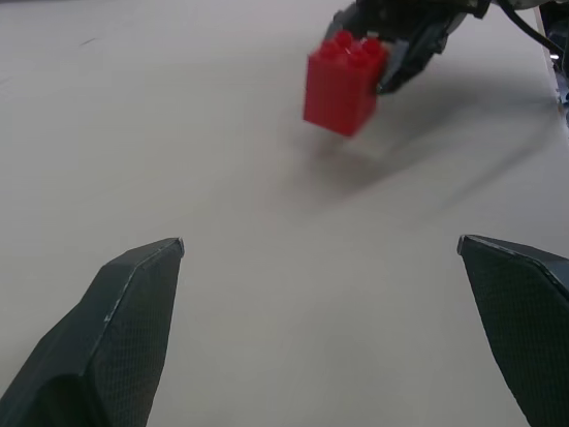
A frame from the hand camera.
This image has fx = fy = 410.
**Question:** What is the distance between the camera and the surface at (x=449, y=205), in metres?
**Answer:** 0.228 m

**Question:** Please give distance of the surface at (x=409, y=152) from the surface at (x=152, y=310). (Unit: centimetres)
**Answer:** 22.0 cm

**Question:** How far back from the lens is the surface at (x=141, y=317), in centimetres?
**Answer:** 7.3 cm

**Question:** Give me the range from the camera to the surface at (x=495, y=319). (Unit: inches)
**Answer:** 3.4 in

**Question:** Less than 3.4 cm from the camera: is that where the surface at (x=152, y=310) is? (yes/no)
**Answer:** no

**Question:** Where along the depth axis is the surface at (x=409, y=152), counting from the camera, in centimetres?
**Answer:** 26.2 cm

